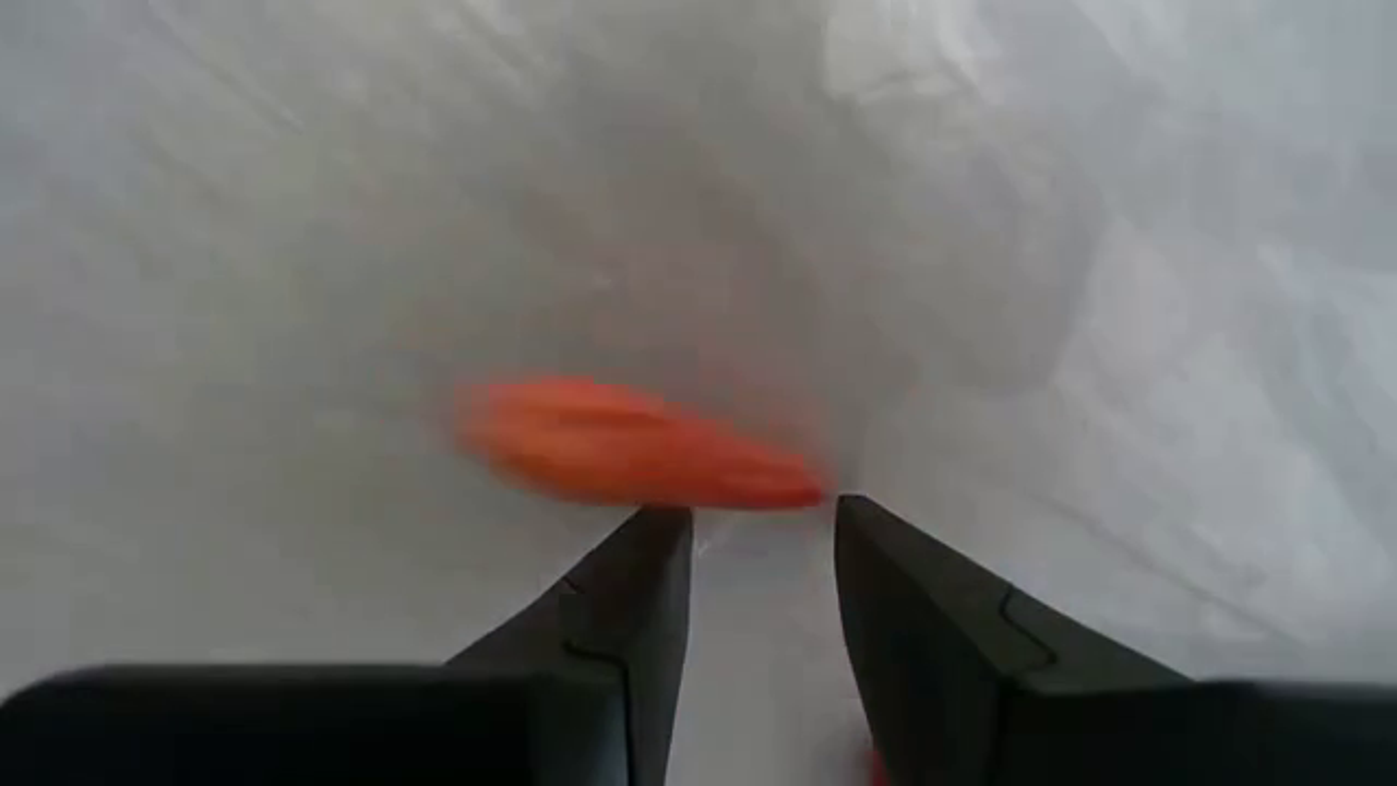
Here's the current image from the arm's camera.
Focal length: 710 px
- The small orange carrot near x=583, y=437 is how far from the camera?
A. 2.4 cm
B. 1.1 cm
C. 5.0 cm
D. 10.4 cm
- D. 10.4 cm
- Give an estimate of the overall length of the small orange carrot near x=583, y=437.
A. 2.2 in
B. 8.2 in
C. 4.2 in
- A. 2.2 in
